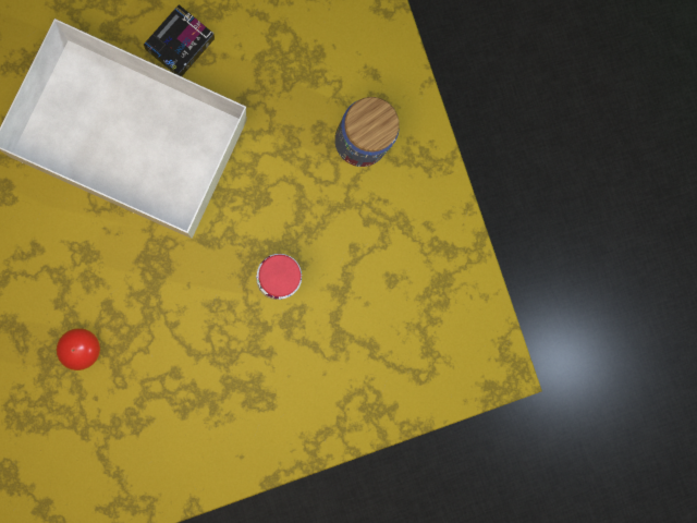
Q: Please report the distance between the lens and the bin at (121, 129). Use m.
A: 1.19
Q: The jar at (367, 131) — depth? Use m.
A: 1.13
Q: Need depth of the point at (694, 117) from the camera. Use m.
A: 2.19
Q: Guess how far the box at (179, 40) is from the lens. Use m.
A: 1.19
